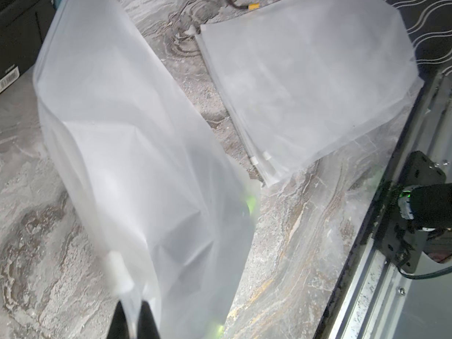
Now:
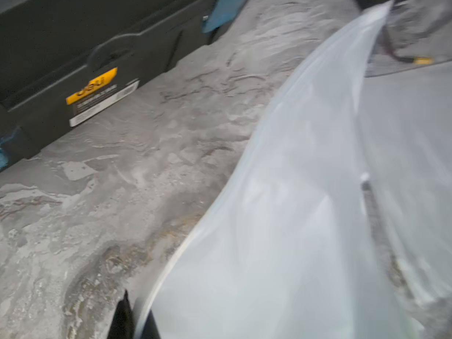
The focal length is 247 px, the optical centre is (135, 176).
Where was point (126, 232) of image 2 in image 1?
[38, 197]
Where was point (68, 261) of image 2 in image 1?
out of view
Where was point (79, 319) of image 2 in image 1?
[11, 278]
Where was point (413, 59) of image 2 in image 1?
[248, 5]
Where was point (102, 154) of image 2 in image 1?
[2, 138]
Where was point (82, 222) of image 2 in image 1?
out of view
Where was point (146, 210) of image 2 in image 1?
[52, 175]
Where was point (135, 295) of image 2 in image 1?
[56, 245]
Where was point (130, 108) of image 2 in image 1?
[20, 92]
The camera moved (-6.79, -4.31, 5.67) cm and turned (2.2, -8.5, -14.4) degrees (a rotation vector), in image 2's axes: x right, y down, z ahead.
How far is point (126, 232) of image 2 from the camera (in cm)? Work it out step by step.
Match in image 1: (38, 197)
Lens distortion: small
Without the rotation = (38, 197) rotated by (-2.2, 8.5, 14.4) degrees = (75, 186)
Shift in x = 75 − 126 = -51 px
Pixels from centre = 75 − 135 = -60 px
Depth = (focal length × move right − pixels from centre × move ahead) / shift = (247 × (-6.79) − (-60) × 5.67) / (-51) = (-1677.13 − (-340.2)) / (-51) = -1336.93 / (-51) = 26.2 cm
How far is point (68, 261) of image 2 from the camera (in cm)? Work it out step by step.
Match in image 1: out of view, so can't triangulate
Depth ≈ 24.9 cm
